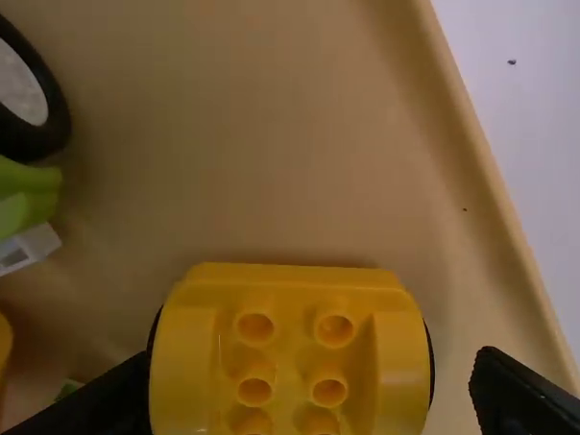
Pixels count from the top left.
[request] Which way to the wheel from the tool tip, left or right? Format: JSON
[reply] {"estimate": "left"}
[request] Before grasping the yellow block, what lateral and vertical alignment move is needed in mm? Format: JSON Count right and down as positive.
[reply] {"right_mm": -5, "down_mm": -12}
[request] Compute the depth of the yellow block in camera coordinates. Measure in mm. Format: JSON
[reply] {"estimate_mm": 82}
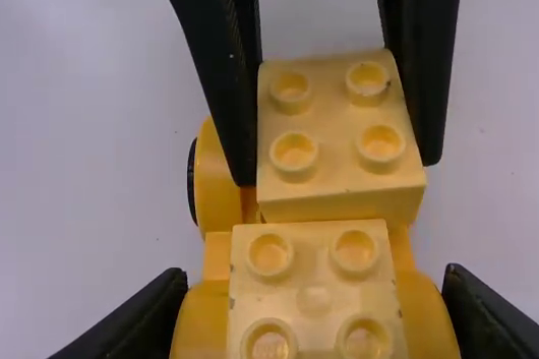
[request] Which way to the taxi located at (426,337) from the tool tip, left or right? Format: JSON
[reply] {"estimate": "right"}
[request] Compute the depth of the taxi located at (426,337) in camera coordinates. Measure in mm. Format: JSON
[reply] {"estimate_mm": 74}
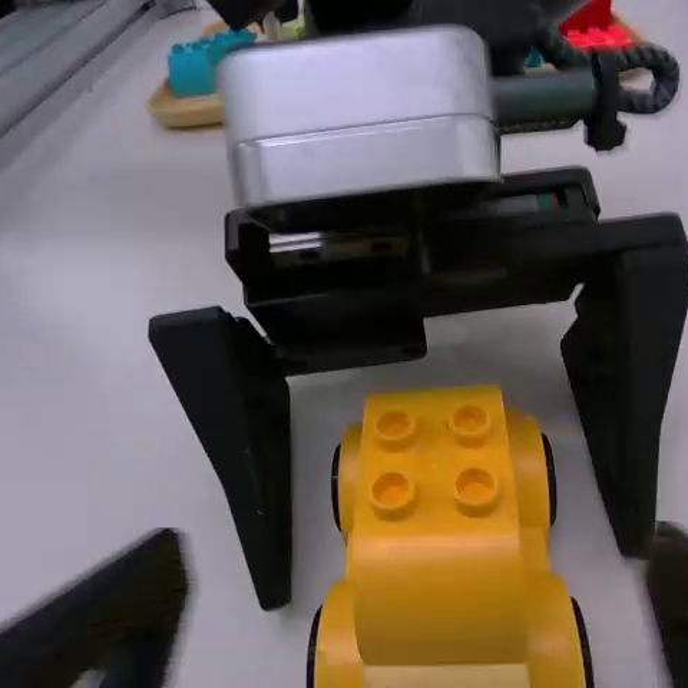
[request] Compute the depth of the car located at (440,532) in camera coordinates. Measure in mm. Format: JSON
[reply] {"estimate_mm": 104}
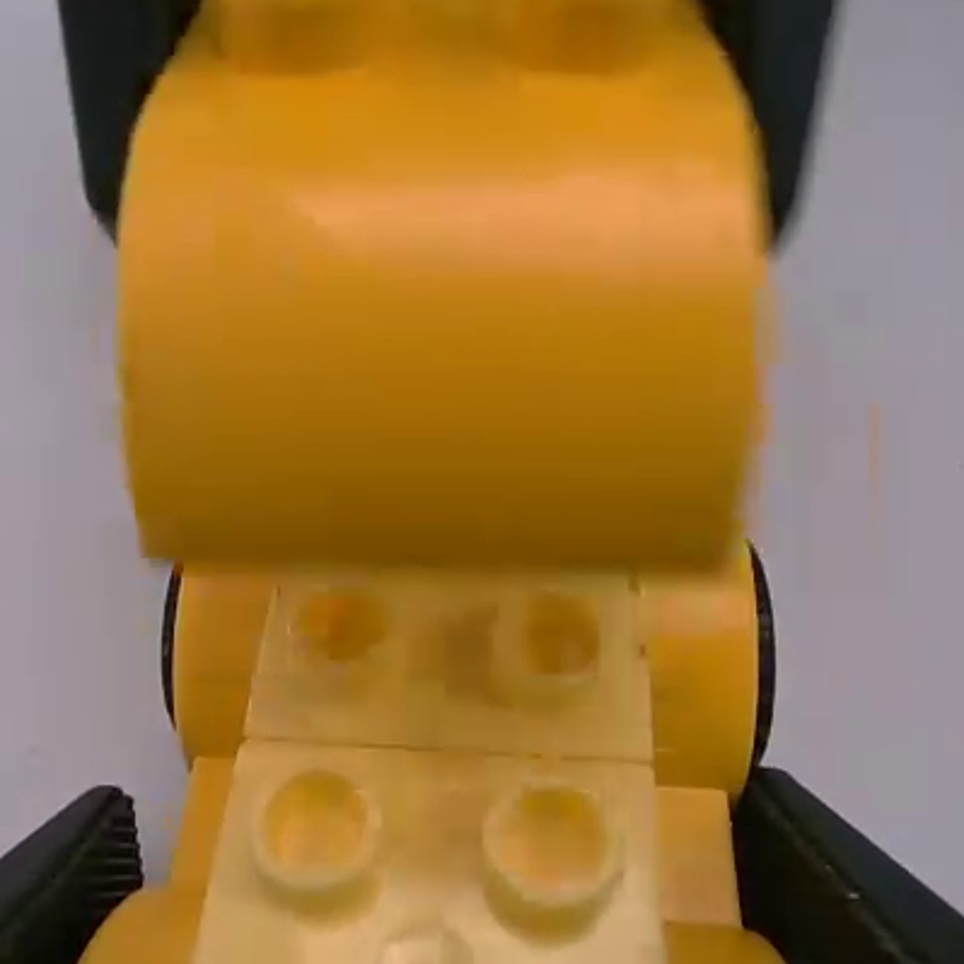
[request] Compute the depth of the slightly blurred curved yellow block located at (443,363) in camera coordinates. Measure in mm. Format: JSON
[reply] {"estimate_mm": 47}
